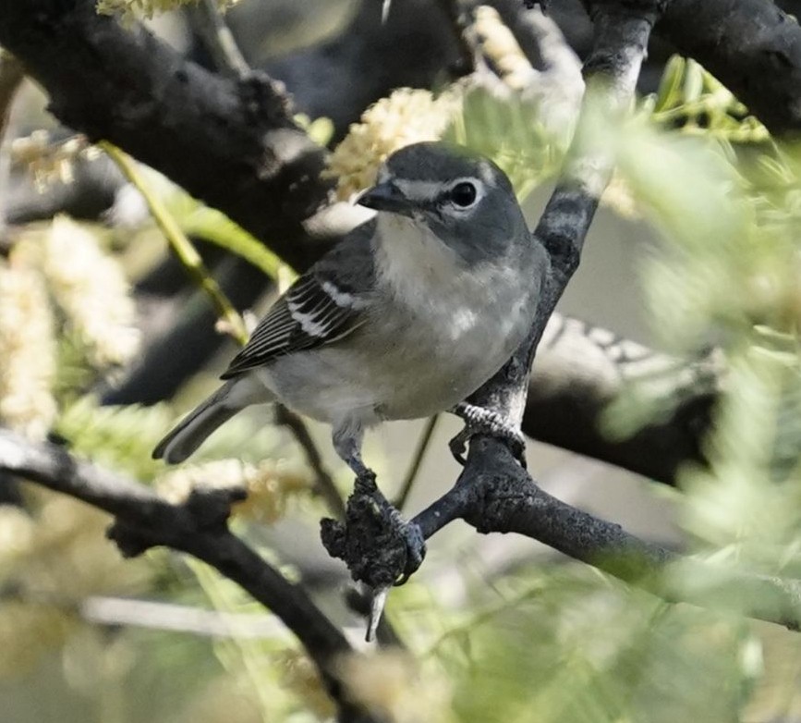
Tell me if the plumbeous vireo seen at (392, 309) is wider than 10 cm.
Answer:
no
How far off is the plumbeous vireo seen at (392, 309) from whoever took this picture (centimetres)? Leave out the unit.
Answer:
42.2
